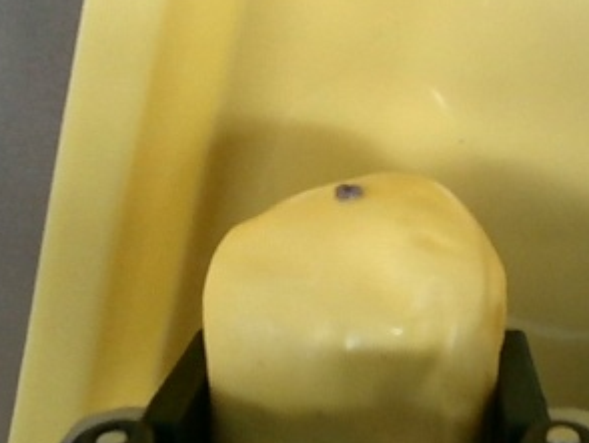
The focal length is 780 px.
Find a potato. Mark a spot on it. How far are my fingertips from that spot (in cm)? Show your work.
Where the fingertips would meet: pixel (360, 404), depth ≈ 16.4 cm
Potato: pixel (351, 361), depth ≈ 12.4 cm
Forward = object depth - fingertip depth = 12.4 - 16.4 = -4.0 cm
Right of the fingertips ≈ 0.1 cm
Down from the fingertips ≈ -2.2 cm
Straight-line distance = √(forward² + right² + down²) = √((-4.0)² + 0.1² + (-2.2)²) = 4.6 cm
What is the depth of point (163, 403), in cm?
12.8
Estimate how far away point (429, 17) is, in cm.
17.5
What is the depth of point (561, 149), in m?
0.18
